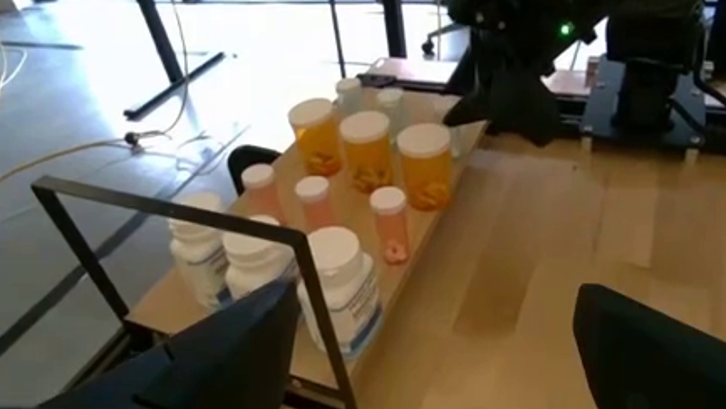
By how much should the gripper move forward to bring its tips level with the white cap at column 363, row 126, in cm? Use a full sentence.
The fingertips would come level with the white cap at column 363, row 126 after a forward move of 38.7 centimeters.
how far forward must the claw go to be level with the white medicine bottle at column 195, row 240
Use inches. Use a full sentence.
The fingertips would come level with the white medicine bottle at column 195, row 240 after a forward move of 10.1 inches.
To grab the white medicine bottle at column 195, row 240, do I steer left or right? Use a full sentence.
To center on the white medicine bottle at column 195, row 240, the arm must translate left.
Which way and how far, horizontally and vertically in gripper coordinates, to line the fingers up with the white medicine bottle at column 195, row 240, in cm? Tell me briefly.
Move 14.7 centimeters to the left and 9.2 centimeters down.
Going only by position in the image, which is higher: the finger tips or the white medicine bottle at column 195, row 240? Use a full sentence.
The white medicine bottle at column 195, row 240 is higher in the image.
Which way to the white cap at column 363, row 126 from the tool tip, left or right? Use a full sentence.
To bring the tool in line with the white cap at column 363, row 126, nudge it left.
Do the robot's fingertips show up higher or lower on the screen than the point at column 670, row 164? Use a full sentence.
In the image, the robot's fingertips appear lower than the point at column 670, row 164.
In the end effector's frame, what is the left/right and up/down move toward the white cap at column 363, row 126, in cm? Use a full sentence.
Move the gripper 3.5 centimeters to the left and 3.6 centimeters down.
